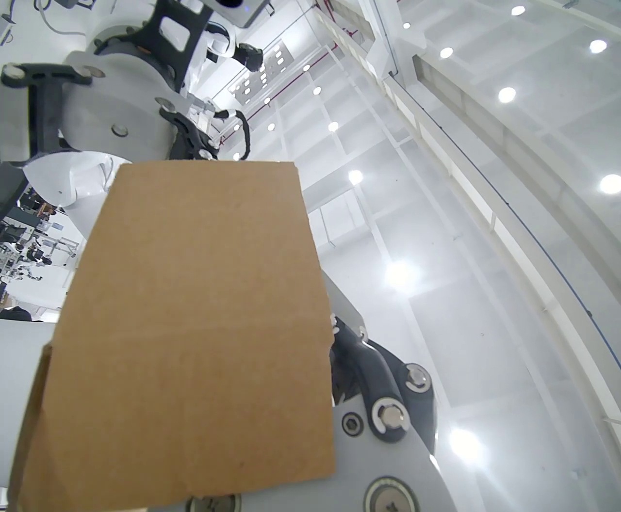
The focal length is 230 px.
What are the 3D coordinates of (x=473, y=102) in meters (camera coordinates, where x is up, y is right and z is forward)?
(3.203, 3.415, 4.369)

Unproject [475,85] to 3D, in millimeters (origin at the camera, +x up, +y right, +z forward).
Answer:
(3524, 3435, 4282)

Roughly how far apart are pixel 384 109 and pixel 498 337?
614.2 centimetres

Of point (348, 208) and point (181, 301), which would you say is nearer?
point (181, 301)

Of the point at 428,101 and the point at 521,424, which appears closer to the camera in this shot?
the point at 521,424

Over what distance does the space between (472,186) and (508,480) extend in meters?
4.476

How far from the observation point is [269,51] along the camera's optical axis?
7.970 meters

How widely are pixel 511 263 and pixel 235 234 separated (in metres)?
5.294

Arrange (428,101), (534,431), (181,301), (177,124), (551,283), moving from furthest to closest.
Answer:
(428,101) > (551,283) > (534,431) > (177,124) > (181,301)

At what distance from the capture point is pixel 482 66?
13.883 feet

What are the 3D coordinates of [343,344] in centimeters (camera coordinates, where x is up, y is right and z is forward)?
(-2.9, 1.5, 8.3)

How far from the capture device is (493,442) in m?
2.922

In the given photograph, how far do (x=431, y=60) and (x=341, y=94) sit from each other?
283.9cm

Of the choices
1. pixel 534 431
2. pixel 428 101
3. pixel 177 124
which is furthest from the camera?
pixel 428 101

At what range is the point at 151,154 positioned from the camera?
13.9 cm

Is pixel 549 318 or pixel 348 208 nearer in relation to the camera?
pixel 549 318

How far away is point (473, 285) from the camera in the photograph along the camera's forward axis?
414.9 centimetres

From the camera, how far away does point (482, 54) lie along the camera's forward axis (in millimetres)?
4251

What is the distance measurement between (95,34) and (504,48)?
685.1 cm

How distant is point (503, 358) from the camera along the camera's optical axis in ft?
11.722

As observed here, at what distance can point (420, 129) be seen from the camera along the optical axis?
16.654 ft

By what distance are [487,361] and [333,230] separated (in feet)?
13.541

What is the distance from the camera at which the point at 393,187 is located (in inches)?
220.00
